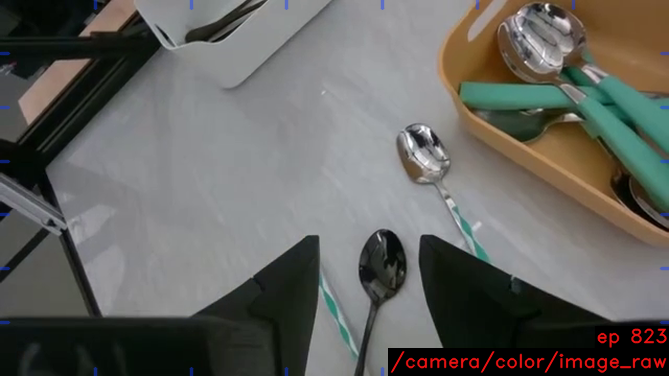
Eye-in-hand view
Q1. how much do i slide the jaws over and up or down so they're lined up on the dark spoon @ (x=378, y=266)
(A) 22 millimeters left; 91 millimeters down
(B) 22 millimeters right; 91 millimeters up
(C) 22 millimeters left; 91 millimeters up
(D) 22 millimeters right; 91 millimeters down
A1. D

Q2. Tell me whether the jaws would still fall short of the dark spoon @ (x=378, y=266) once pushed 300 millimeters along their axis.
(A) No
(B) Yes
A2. A

